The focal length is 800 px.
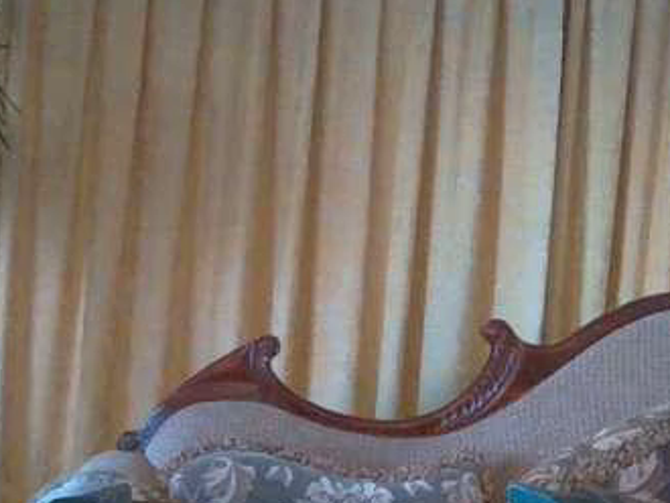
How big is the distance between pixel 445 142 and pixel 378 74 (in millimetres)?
294

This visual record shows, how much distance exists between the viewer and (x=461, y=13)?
8.298 feet

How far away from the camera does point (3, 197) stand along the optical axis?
2417 mm

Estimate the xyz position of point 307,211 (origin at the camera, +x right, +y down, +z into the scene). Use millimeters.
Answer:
(-87, -119, 2474)

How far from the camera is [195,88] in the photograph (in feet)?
8.112

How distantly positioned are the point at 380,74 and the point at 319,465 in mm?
1287

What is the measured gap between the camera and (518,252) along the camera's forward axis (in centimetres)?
247.6

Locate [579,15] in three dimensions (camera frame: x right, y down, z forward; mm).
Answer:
(747, -723, 2570)

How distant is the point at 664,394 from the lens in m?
1.875

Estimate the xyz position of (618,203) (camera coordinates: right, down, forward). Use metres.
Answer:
(0.877, -0.144, 2.567)

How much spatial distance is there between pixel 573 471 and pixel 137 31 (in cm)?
177.0

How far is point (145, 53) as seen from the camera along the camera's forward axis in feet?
8.096

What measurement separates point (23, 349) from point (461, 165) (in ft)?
4.787

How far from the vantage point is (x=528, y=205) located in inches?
97.78

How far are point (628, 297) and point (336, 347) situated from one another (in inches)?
36.17

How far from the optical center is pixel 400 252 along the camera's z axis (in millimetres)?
2474

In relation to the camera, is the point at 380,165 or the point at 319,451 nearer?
the point at 319,451

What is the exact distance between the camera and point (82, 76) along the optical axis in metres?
2.451

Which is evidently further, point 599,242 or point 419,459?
point 599,242

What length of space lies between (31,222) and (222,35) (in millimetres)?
819

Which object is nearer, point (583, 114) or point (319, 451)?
point (319, 451)
